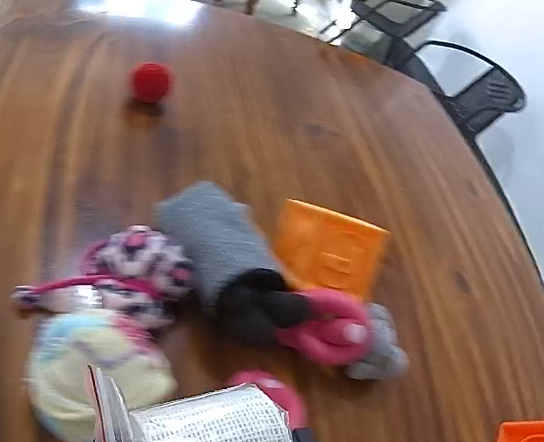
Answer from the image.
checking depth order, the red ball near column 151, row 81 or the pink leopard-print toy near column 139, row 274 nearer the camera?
the pink leopard-print toy
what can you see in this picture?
red ball, grey fabric roll, orange plastic piece, pink and black spotted item, pastel round soft thing, pink ring-shaped item, wooden table, black chairs
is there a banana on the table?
no, there's no banana on the table.
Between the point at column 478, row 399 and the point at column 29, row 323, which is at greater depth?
the point at column 478, row 399
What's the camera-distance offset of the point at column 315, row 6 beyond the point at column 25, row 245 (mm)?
3183 mm
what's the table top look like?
it's brown wood with a visible grain.
